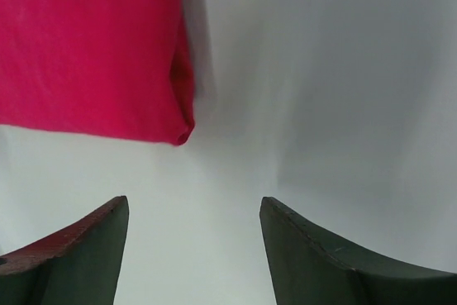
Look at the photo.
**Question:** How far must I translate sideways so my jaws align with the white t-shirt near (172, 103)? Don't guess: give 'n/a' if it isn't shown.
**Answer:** n/a

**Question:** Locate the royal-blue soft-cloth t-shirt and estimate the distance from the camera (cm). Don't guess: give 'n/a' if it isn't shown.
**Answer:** n/a

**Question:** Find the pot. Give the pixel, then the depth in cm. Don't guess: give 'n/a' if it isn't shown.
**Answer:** n/a

